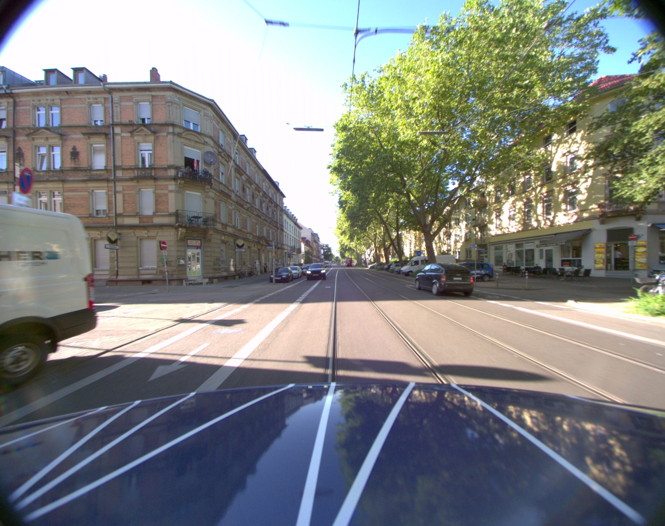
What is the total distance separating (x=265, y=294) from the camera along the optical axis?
13.4 m

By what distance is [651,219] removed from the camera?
17.6 m

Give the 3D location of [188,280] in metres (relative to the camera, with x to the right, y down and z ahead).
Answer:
(-11.53, 1.19, 18.51)

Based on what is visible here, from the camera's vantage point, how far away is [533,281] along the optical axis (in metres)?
18.0

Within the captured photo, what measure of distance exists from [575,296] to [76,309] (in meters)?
18.1

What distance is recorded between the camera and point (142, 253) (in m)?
18.3

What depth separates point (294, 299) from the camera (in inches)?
439

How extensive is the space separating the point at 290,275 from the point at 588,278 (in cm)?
2457

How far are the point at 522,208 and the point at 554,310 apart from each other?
24902 millimetres

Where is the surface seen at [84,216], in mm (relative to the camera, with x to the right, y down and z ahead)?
(-19369, -3779, 18173)

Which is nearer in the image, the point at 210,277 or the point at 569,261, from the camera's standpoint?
the point at 210,277

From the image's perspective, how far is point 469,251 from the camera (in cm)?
3812

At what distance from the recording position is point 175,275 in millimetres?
18000

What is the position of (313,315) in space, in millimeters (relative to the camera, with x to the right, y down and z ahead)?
(-668, 1628, 7675)

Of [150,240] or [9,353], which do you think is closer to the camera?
[9,353]

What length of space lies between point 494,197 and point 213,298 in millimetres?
35700

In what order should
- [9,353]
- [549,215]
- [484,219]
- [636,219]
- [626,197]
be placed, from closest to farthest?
[9,353], [626,197], [636,219], [549,215], [484,219]

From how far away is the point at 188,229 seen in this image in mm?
18519

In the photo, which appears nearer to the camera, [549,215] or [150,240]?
[150,240]

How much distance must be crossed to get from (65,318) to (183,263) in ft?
53.7

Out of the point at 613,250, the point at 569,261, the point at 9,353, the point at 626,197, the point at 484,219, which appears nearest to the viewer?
the point at 9,353

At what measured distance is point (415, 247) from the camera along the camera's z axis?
61.6m

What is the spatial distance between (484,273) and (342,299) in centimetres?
1496
